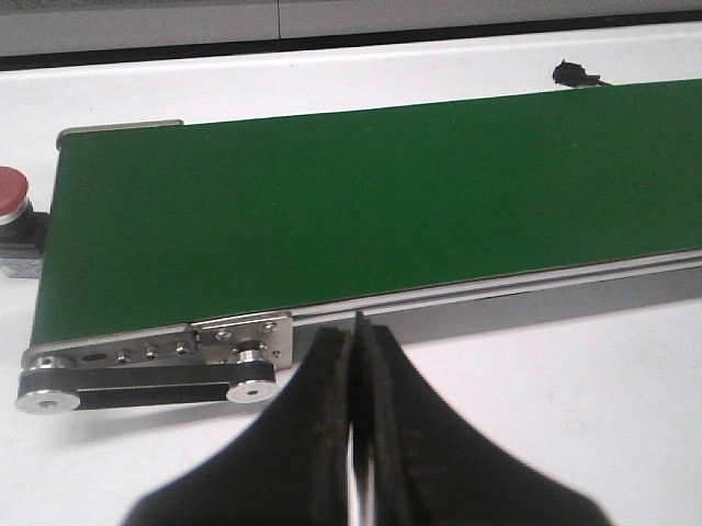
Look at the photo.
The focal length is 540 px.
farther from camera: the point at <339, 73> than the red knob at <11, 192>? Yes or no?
Yes
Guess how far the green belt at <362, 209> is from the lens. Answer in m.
0.329
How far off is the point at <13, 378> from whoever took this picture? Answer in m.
0.328
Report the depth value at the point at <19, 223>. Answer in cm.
32.8
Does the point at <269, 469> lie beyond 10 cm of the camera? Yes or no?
No
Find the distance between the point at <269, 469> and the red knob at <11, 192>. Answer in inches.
12.6
